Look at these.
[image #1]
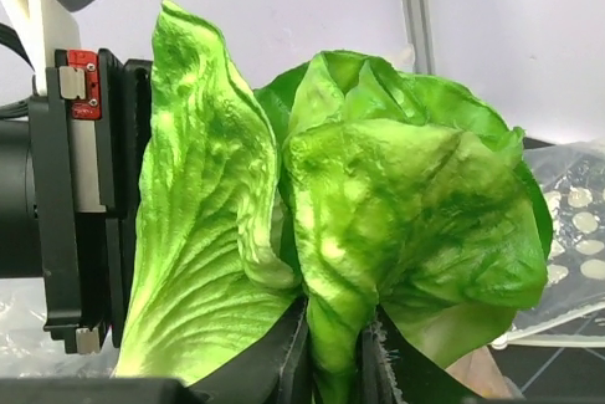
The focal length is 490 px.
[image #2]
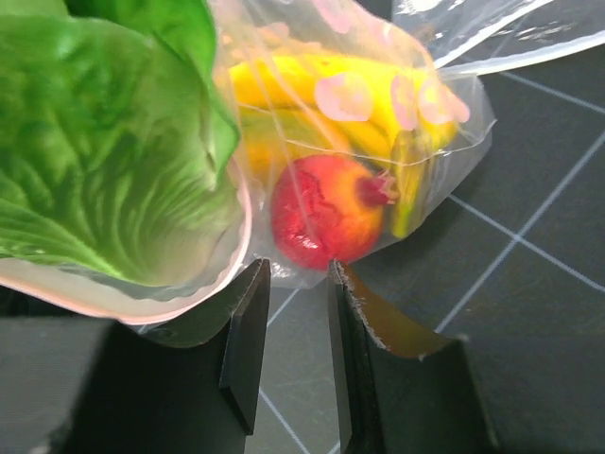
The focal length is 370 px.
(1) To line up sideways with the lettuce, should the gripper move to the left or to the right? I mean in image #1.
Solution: right
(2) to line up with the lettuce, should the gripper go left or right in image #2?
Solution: left
